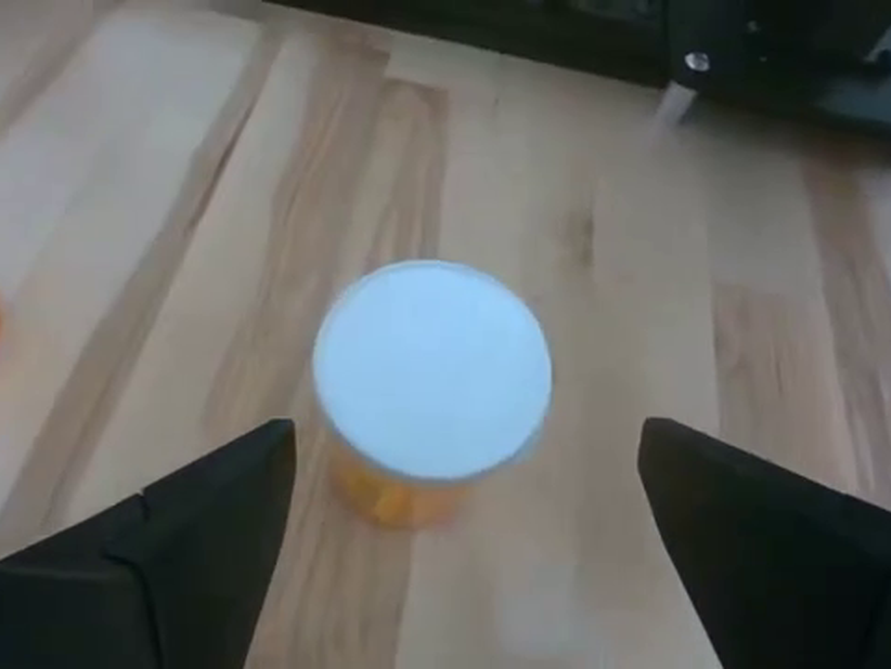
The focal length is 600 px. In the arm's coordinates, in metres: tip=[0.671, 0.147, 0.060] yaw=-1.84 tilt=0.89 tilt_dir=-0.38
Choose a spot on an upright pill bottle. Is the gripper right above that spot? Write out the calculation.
Upright pill bottle: at (433, 387)
Where the gripper would land: (470, 438)
Offset right in the picture ≈ -0.007 m
Offset up in the picture ≈ 0.008 m
Picture right, in the arm's axes = (cos(yaw), sin(yaw)) = (cos(-1.84), sin(-1.84)) = (-0.266, -0.964)
Picture up, in the arm's axes = (-sin(yaw), cos(yaw)) = (0.964, -0.266)
Move = offset right × picture right + offset up × picture up = -0.007 × (-0.266, -0.964) + 0.008 × (0.964, -0.266) = (0.010, 0.005) m
Goal = tip + move = (0.671, 0.147) + (0.010, 0.005) = (0.681, 0.152) m
Distance to move = √(0.010² + 0.005²) = 0.011 m
Lined up (within 0.02 m)? 0.011 < 0.02, so yes
